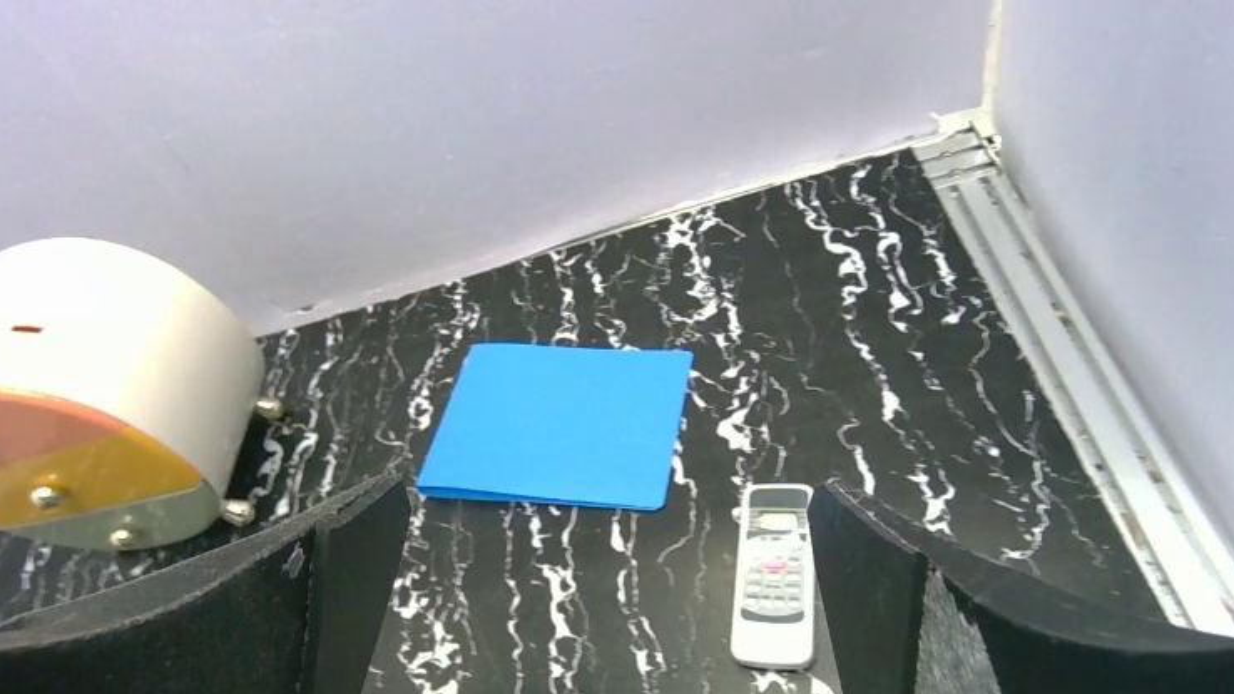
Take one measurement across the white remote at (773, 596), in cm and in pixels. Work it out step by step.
Real span ≈ 13.4 cm
Edge pixels: (773, 484), (773, 668)
Span in the image = 668 − 484 = 184 px
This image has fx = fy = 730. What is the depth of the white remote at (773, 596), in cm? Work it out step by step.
Distance = focal length × real span / span in the image = 730 × 13.4 / 184 = 53.2 cm
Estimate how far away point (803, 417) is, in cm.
59.5
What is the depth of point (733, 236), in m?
0.738
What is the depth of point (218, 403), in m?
0.645
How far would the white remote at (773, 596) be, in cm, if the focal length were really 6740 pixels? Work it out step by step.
Distance = focal length × real span / span in the image = 6740 × 13.4 / 184 = 490.8 cm
